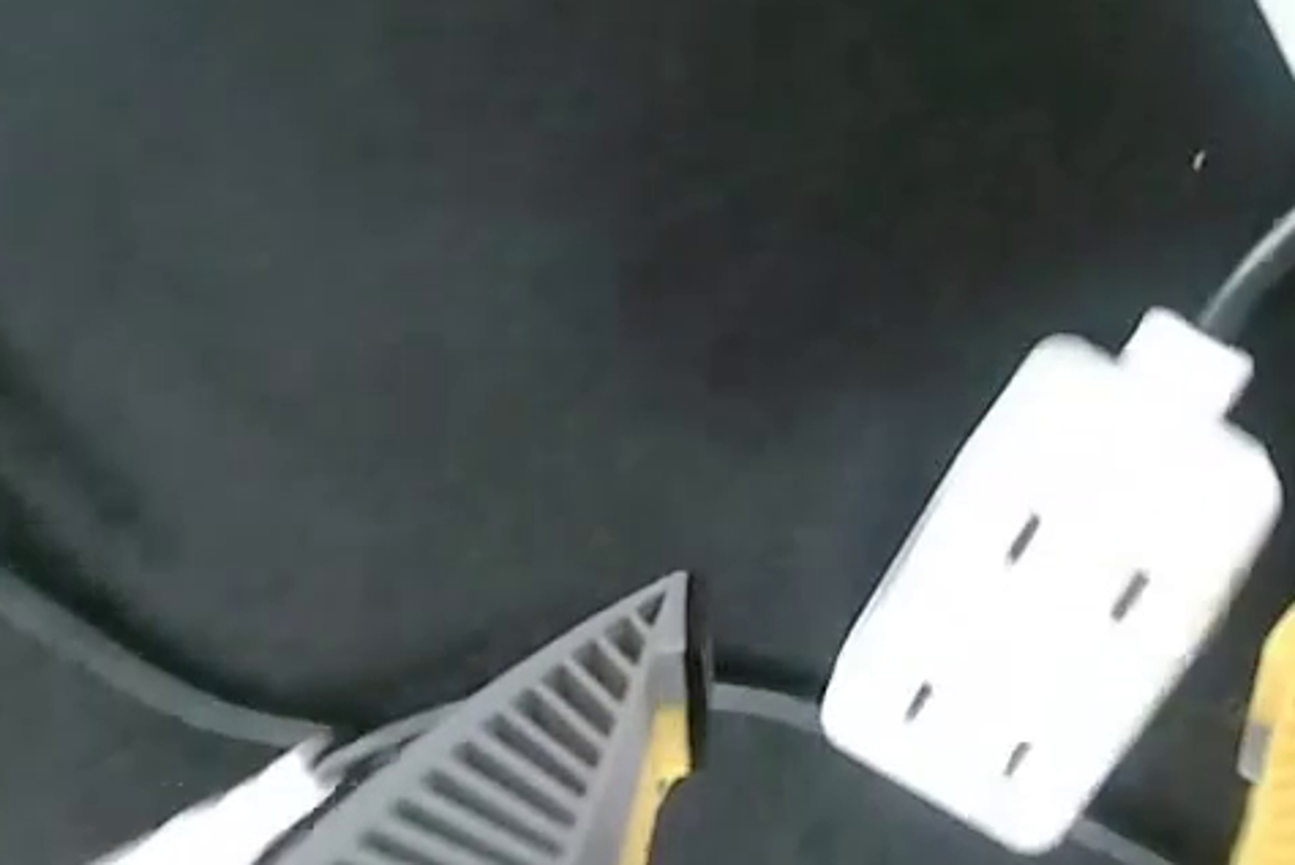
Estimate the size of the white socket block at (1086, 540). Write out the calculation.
True span ~ 5.7 cm
Endpoints: (927, 800), (1211, 337)
Span in the image = sqrt((1211 - 927)**2 + (800 - 337)**2) = 543 px
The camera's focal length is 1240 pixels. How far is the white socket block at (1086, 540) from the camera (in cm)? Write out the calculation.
Distance = focal length * true span / span in the image = 1240 * 5.7 / 543 = 13.0 cm
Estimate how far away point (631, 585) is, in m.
0.157
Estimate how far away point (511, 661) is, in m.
0.162
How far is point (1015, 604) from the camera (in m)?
0.129
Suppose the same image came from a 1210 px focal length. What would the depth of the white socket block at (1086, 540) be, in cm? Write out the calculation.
Distance = focal length * true span / span in the image = 1210 * 5.7 / 543 = 12.7 cm
